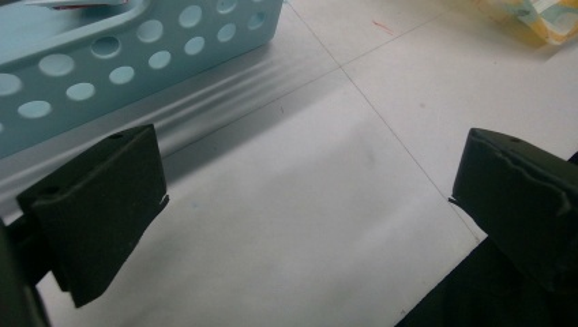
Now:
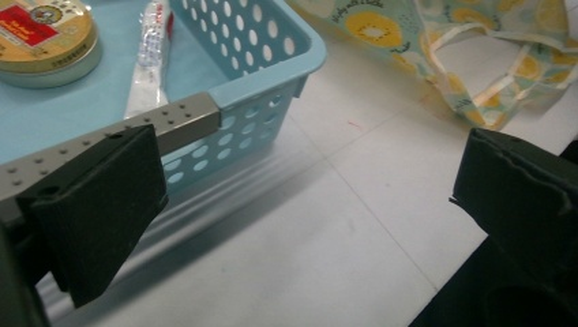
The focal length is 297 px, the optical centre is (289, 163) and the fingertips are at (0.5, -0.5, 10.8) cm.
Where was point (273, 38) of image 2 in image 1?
out of view
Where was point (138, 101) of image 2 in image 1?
out of view
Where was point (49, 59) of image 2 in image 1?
out of view
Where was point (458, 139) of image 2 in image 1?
[519, 52]
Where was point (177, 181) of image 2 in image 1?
[129, 82]
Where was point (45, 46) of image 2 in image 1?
out of view
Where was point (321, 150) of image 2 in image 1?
[334, 56]
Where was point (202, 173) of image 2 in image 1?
[167, 76]
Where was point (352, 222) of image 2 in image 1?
[371, 151]
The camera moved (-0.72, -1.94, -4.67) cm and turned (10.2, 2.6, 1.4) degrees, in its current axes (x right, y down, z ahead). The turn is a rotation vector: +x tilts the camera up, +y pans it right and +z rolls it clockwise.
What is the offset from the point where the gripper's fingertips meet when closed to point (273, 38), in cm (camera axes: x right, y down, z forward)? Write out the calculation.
Match in image 1: out of view, so can't triangulate
Depth ≈ 16.3 cm
Right of the camera = (x - centre x) * depth / focal length = (273 - 289) * 16.3 / 297 = -0.9 cm
Down from the camera = (y - centre y) * depth / focal length = (38 - 163) * 16.3 / 297 = -6.9 cm
From the fingertips = (right, down, depth) - fingertips = (-0.9, -6.9, 16.3) - (0.5, -0.5, 10.8) = (-1.4, -6.4, 5.5) cm
Between the fingers? no
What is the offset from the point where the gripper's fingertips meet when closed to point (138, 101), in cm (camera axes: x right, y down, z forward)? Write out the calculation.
Match in image 1: out of view, so can't triangulate
Depth ≈ 18.0 cm
Right of the camera = (x - centre x) * depth / focal length = (138 - 289) * 18.0 / 297 = -9.2 cm
Down from the camera = (y - centre y) * depth / focal length = (101 - 163) * 18.0 / 297 = -3.8 cm
From the fingertips = (right, down, depth) - fingertips = (-9.2, -3.8, 18.0) - (0.5, -0.5, 10.8) = (-9.7, -3.3, 7.2) cm
Between the fingers? no
